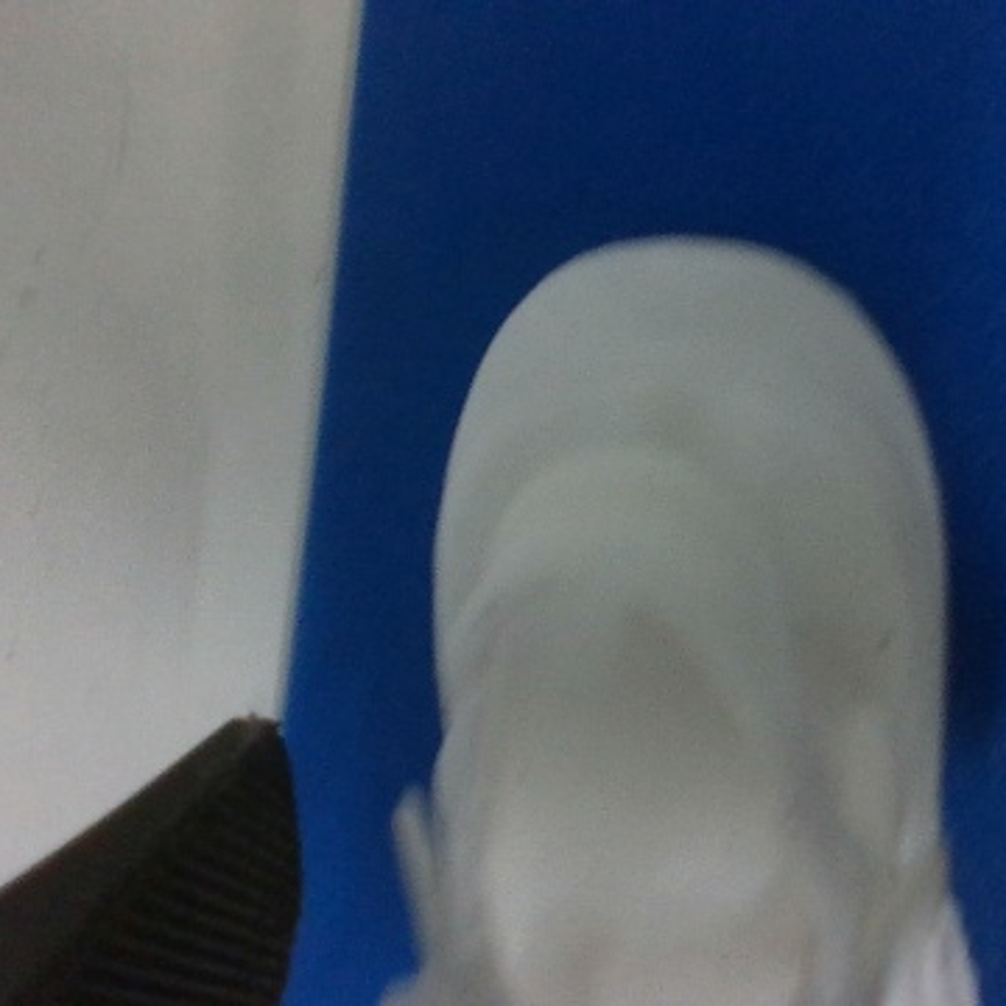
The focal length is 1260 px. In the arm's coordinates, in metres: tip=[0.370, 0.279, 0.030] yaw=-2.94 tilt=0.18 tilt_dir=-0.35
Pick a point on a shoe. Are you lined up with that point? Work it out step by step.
Shoe: at (683, 560)
Going straight down, the gripper lands at: (660, 850)
Offset right in the image ≈ 0.001 m
Offset up in the image ≈ 0.027 m
Image right, in the arm's axes = (cos(yaw), sin(yaw)) = (cos(-2.94), sin(-2.94)) = (-0.980, -0.200)
Image up, in the arm's axes = (-sin(yaw), cos(yaw)) = (0.200, -0.980)
Move = offset right × image right + offset up × image up = 0.001 × (-0.980, -0.200) + 0.027 × (0.200, -0.980) = (0.004, -0.027) m
Goal = tip + move = (0.370, 0.279) + (0.004, -0.027) = (0.374, 0.252) m
Distance to move = √(0.004² + (-0.027)²) = 0.027 m
Lined up (within 0.02 m)? 0.027 ≥ 0.02, so no
